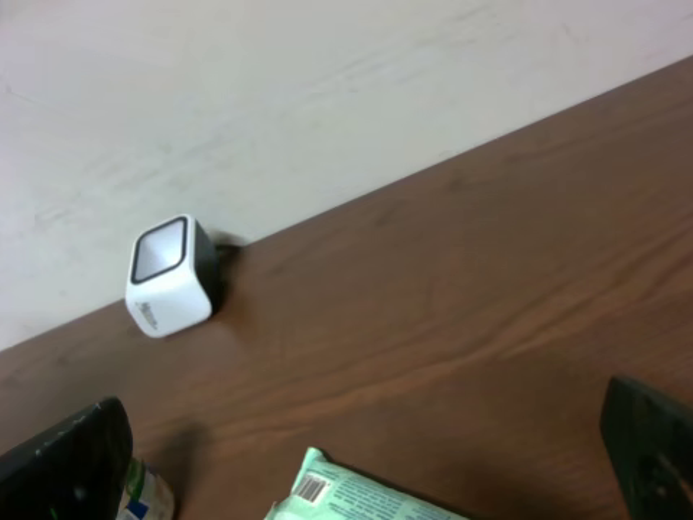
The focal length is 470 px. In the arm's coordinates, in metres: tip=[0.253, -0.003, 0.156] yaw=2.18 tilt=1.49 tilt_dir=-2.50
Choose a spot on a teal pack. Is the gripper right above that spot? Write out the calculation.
Teal pack: at (334, 496)
Spot straight below the gripper: below the image
Gap right in the image: about -0.071 m
Gap up in the image: about 0.089 m
Image right, in the arm's axes = (cos(yaw), sin(yaw)) = (cos(2.18), sin(2.18)) = (-0.572, 0.820)
Image up, in the arm's axes = (-sin(yaw), cos(yaw)) = (-0.820, -0.572)
Move = gap right * image right + gap up * image up = -0.071 * (-0.572, 0.820) + 0.089 * (-0.820, -0.572) = (-0.032, -0.109) m
New position = tip + move = (0.253, -0.003) + (-0.032, -0.109) = (0.221, -0.112) m
Length of the move = sqrt((-0.032)^2 + (-0.109)^2) = 0.114 m
Lined up (within 0.02 m)? 0.114 >= 0.02, so no
